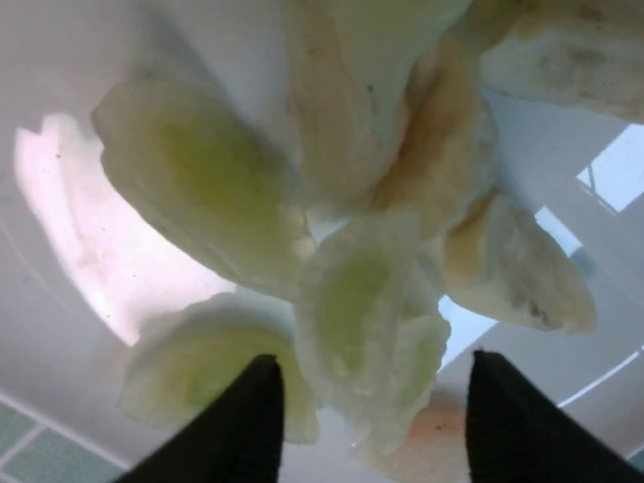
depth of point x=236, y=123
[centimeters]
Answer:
13.5 centimeters.
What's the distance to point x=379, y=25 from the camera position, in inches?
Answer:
4.1 inches.
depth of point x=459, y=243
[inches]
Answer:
5.7 inches.
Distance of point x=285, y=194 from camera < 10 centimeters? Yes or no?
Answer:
No.
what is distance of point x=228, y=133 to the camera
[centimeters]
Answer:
13.4 centimeters.
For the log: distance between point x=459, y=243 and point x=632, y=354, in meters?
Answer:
0.091 meters.
